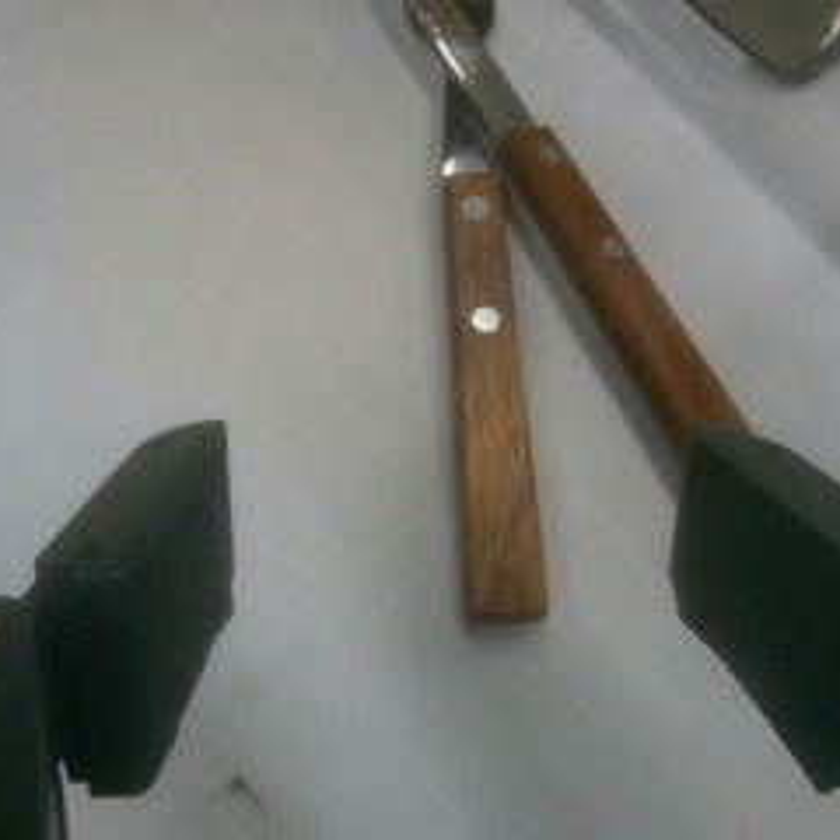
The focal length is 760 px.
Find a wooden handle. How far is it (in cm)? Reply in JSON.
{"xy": [505, 596], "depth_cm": 14.3}
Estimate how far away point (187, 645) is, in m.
0.081
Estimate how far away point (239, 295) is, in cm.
17.6
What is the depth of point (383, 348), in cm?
17.1
